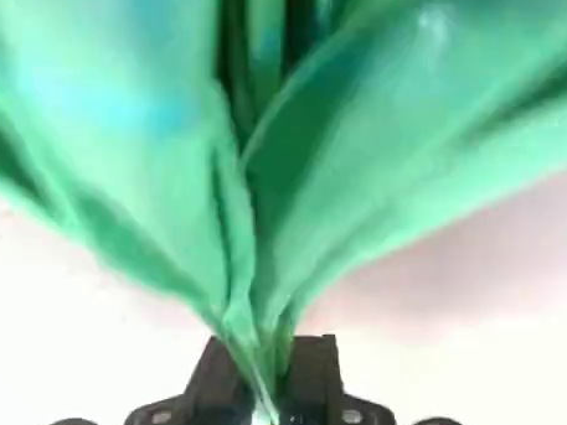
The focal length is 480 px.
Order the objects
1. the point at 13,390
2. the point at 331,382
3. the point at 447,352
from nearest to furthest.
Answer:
the point at 331,382
the point at 447,352
the point at 13,390

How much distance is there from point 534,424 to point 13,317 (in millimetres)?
285

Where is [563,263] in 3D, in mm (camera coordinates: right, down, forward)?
(114, 21, 190)

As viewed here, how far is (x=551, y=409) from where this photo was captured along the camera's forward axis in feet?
0.852

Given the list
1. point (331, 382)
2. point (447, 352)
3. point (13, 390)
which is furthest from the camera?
point (13, 390)

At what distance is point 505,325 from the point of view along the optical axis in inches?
8.51

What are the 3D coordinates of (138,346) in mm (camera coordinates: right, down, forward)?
(-72, 66, 241)

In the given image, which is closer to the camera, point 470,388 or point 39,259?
point 39,259

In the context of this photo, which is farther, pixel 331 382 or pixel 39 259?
pixel 39 259

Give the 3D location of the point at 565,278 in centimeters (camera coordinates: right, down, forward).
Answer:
(11.8, 2.8, 19.5)

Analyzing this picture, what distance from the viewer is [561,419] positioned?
0.870ft

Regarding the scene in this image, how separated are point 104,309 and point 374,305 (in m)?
0.123

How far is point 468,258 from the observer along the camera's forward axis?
7.54 inches

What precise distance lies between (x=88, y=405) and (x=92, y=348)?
58mm

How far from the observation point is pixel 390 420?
0.347 feet

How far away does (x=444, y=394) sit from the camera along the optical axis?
255 mm

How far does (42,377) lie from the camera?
263 millimetres

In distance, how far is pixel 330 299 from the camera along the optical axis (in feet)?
0.691

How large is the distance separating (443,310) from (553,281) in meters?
0.047

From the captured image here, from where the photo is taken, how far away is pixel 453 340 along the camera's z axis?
0.739 ft

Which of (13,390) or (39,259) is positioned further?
(13,390)

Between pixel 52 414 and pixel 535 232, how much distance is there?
0.280 metres

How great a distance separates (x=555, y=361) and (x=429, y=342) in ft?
0.219
